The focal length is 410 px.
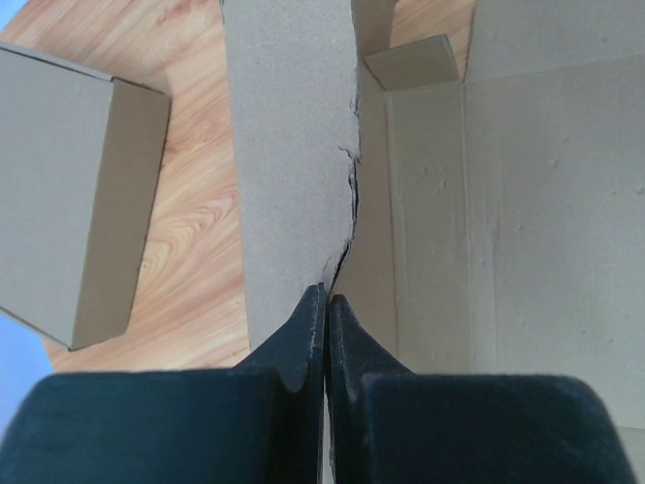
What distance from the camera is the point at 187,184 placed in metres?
0.40

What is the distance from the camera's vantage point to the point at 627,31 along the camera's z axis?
257mm

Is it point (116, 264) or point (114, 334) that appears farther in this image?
point (114, 334)

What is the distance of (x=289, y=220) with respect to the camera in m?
0.15

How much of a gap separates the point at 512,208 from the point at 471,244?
3.9 cm

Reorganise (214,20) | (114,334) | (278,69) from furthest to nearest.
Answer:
(114,334) > (214,20) > (278,69)

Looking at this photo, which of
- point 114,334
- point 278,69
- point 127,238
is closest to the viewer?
point 278,69

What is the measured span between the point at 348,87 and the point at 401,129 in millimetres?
184

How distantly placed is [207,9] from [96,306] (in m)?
0.30

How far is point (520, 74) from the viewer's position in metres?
0.28

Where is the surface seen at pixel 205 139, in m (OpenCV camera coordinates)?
(-0.111, -0.097, 0.388)

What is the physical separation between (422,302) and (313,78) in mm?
221

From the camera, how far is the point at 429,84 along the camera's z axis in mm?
304

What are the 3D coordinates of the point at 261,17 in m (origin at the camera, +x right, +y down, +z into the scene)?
(-0.022, -0.083, 0.149)

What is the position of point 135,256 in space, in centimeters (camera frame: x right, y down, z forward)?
(-19.2, 1.4, 41.9)

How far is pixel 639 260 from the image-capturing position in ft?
0.86

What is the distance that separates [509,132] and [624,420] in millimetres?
216

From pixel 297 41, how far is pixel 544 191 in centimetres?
21.7

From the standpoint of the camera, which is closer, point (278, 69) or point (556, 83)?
point (278, 69)

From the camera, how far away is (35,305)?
1.327 ft

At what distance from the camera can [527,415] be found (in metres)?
0.03

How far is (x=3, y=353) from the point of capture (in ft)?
1.66
